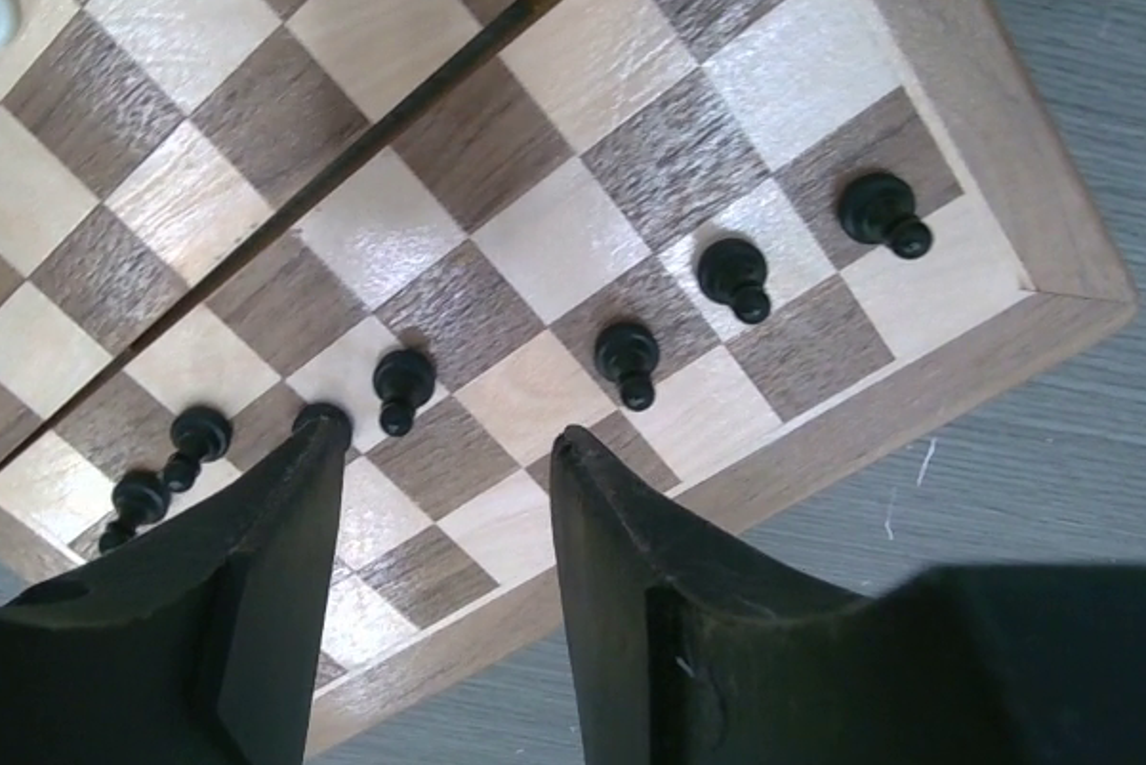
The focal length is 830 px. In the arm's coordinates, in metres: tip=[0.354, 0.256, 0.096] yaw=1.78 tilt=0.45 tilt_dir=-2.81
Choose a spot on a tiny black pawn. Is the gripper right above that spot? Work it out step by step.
Tiny black pawn: pixel (403, 378)
Where the gripper would land: (457, 316)
Gap right in the picture ~ -0.013 m
Gap up in the picture ~ -0.015 m
Picture right, in the arm's axes = (cos(yaw), sin(yaw)) = (cos(1.78), sin(1.78)) = (-0.208, 0.978)
Picture up, in the arm's axes = (-sin(yaw), cos(yaw)) = (-0.978, -0.208)
Move = gap right * picture right + gap up * picture up = -0.013 * (-0.208, 0.978) + (-0.015) * (-0.978, -0.208) = (0.017, -0.010) m
Target = tip + move = (0.354, 0.256) + (0.017, -0.010) = (0.371, 0.246) m
Distance to move = sqrt(0.017**2 + (-0.010)**2) = 0.01972 m
Lined up (within 0.02 m)? 0.01972 < 0.02, so yes
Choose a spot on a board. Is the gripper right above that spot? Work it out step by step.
Board: pixel (773, 54)
Where the gripper would land: (457, 316)
Gap right in the picture ~ 0.065 m
Gap up in the picture ~ 0.061 m
Picture right, in the arm's axes = (cos(yaw), sin(yaw)) = (cos(1.78), sin(1.78)) = (-0.208, 0.978)
Picture up, in the arm's axes = (-sin(yaw), cos(yaw)) = (-0.978, -0.208)
Move = gap right * picture right + gap up * picture up = 0.065 * (-0.208, 0.978) + 0.061 * (-0.978, -0.208) = (-0.073, 0.051) m
Target = tip + move = (0.354, 0.256) + (-0.073, 0.051) = (0.281, 0.307) m
Distance to move = sqrt((-0.073)**2 + 0.051**2) = 0.089 m
Lined up (within 0.02 m)? 0.089 >= 0.02, so no
